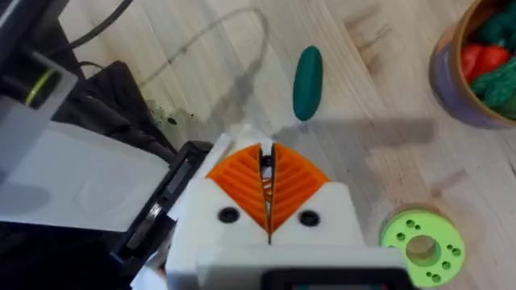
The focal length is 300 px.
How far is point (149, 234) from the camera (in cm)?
21.9
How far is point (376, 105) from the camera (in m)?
0.36
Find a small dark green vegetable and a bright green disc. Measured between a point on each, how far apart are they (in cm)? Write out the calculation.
Small dark green vegetable: at (309, 71), depth ≈ 34.9 cm
Bright green disc: at (434, 266), depth ≈ 34.0 cm
Gap in the image plane ≈ 26.9 cm
Depth gap = 34.9 - 34.0 = 0.9 cm
Straight-line distance = √(gap in the image plane² + depth gap²) = √(26.9² + 0.9²) = 26.9 cm
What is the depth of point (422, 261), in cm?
35.0
